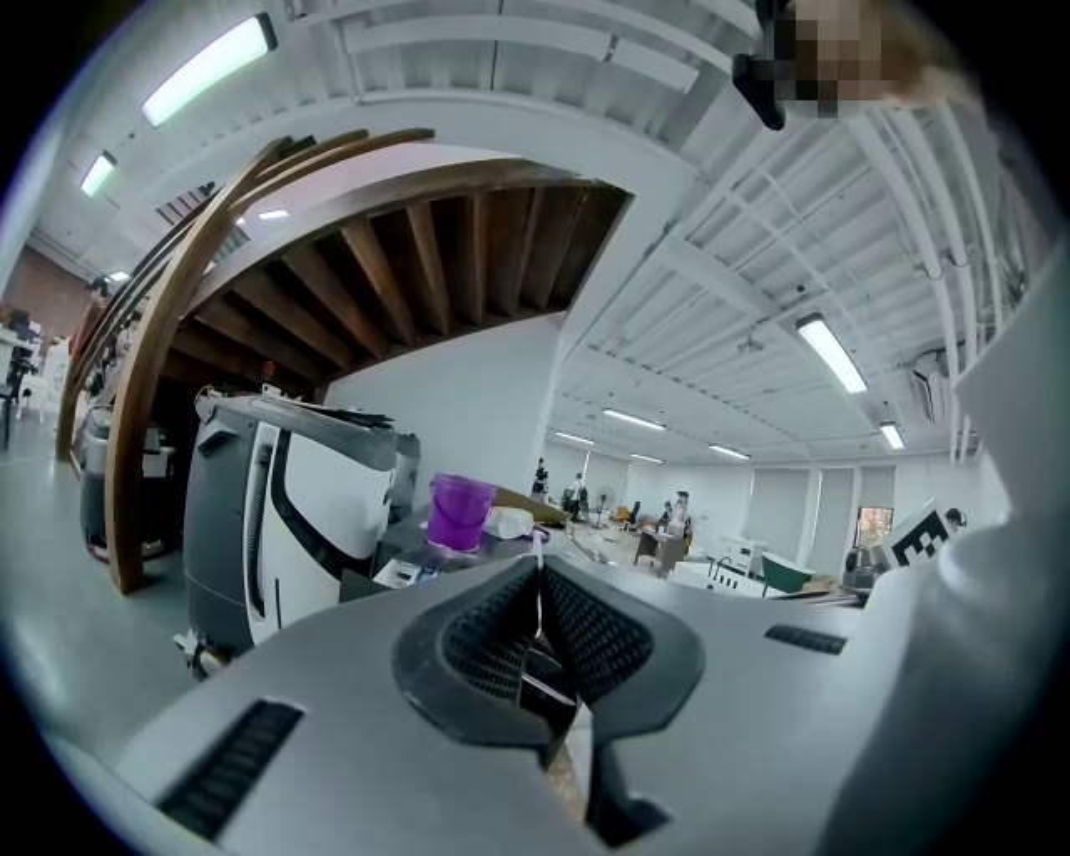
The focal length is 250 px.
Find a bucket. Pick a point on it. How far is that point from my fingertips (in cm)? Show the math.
Where the fingertips would meet: pixel (549, 550), depth ≈ 11.0 cm
Bucket: pixel (462, 500), depth ≈ 55.9 cm
Ahead = object depth − fingertip depth = 55.9 − 11.0 = 44.9 cm
Right of the fingertips ≈ -16.8 cm
Down from the fingertips ≈ 10.0 cm
Total distance = √(ahead² + right² + down²) = √(44.9² + (-16.8)² + 10.0²) = 49.0 cm
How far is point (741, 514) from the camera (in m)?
4.145
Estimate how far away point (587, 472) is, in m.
5.615
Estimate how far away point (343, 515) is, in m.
0.599
